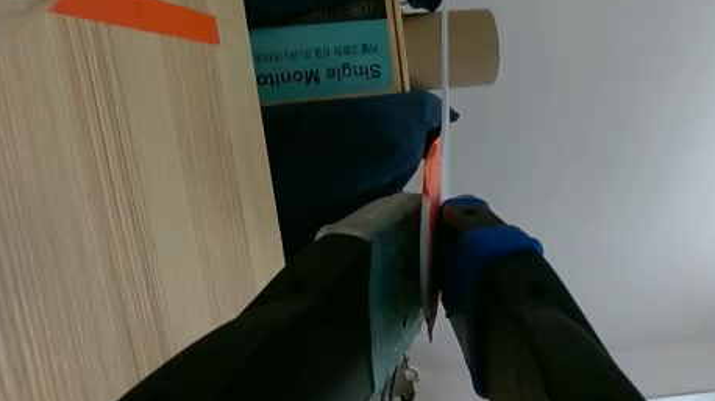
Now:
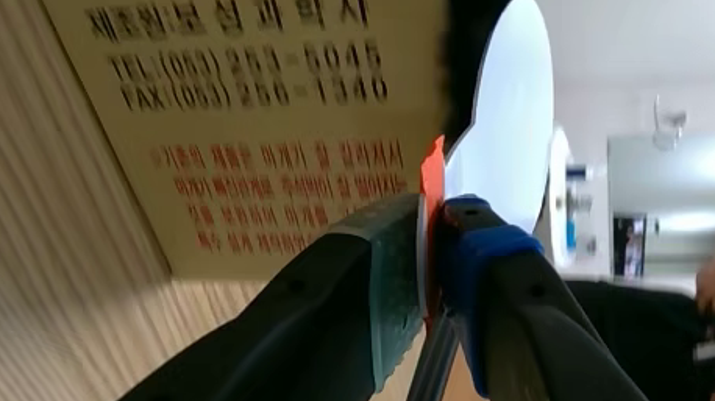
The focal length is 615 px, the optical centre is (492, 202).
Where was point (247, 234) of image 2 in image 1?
out of view
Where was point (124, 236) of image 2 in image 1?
out of view
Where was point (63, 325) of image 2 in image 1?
out of view
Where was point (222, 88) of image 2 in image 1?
out of view
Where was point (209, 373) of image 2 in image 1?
on the gripper
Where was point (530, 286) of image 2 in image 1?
on the gripper
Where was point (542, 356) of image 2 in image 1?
on the gripper
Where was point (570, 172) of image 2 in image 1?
out of view
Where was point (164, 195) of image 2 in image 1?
out of view
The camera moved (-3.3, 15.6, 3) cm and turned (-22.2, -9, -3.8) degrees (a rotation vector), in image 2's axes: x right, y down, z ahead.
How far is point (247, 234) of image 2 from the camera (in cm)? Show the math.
In image 1: out of view, so can't triangulate
Estimated depth ≈ 17.3 cm
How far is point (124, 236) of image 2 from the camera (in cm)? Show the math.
In image 1: out of view, so can't triangulate
Estimated depth ≈ 17.9 cm
